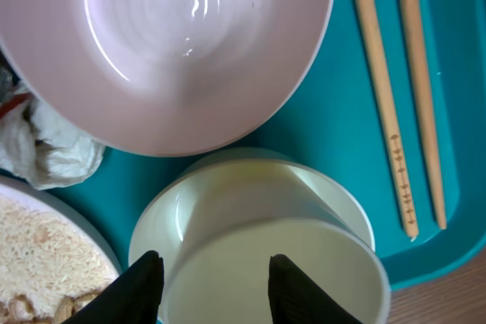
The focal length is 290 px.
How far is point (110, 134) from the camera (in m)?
0.120
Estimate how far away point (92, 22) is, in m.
0.137
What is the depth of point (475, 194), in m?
0.171
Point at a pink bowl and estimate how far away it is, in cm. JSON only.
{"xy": [161, 62], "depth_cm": 14.7}
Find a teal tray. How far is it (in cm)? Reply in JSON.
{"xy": [472, 107], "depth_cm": 14.7}
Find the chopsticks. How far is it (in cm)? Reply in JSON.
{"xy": [389, 117], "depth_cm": 15.8}
